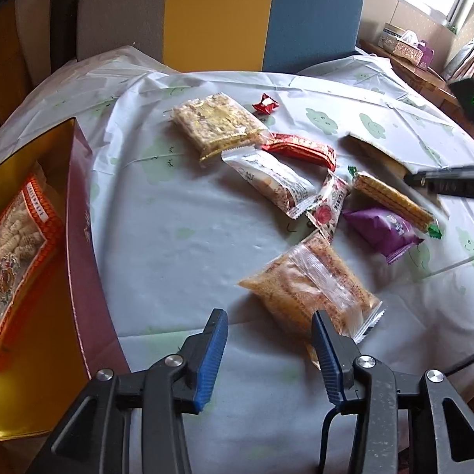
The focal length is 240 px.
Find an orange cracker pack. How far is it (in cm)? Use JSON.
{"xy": [309, 287], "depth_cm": 14.6}
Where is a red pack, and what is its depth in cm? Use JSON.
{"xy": [302, 148], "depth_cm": 22.7}
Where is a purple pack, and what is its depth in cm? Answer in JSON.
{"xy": [381, 229], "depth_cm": 18.7}
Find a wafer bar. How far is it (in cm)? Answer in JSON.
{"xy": [391, 201], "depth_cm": 19.7}
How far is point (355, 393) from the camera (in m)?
0.064
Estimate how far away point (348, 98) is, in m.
0.350
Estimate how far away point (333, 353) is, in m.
0.082
